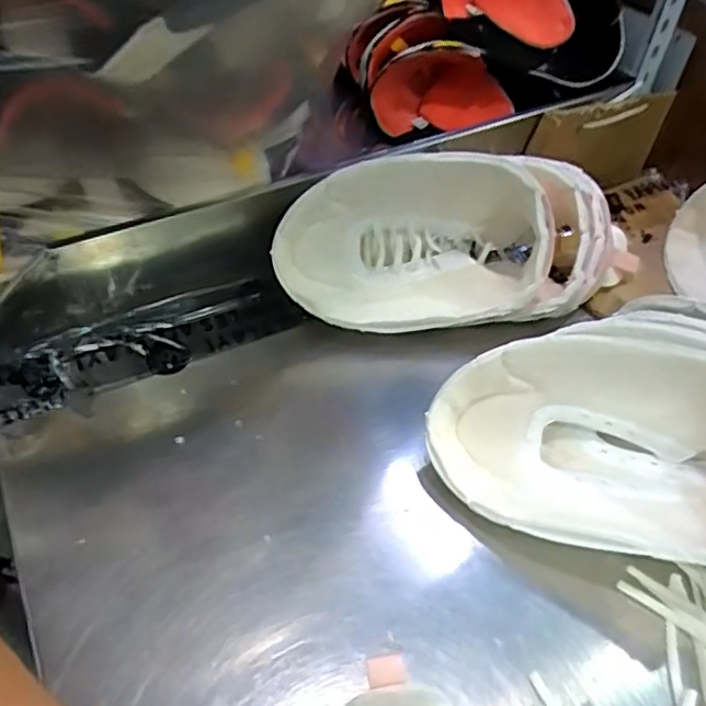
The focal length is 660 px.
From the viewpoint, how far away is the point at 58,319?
520mm

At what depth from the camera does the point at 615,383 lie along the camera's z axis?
1.477ft

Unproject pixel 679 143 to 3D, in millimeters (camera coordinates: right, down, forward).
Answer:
(367, -236, 742)

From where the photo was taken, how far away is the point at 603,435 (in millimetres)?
476

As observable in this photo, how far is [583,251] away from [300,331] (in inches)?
9.76

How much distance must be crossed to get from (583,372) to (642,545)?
120mm

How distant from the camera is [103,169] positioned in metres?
0.45

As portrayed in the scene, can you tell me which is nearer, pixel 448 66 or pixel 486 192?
pixel 486 192

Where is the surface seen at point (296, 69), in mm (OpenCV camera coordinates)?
(-40, -203, 472)

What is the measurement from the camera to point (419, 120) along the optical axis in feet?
2.61

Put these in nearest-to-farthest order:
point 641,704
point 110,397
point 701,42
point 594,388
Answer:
point 641,704 < point 594,388 < point 110,397 < point 701,42

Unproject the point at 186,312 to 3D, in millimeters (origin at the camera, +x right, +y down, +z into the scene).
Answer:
(-144, -35, 572)

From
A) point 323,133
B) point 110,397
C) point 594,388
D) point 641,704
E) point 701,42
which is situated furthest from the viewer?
point 323,133

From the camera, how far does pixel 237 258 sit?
57.4cm

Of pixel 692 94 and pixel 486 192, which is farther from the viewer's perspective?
pixel 692 94

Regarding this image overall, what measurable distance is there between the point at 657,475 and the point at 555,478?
0.07 metres

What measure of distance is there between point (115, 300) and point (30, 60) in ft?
0.71

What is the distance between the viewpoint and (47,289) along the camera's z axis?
49.4cm

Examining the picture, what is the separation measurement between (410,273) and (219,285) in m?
0.17

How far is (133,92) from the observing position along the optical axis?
38.4 centimetres

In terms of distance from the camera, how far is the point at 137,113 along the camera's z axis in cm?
40.4

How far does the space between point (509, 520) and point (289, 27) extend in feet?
1.15
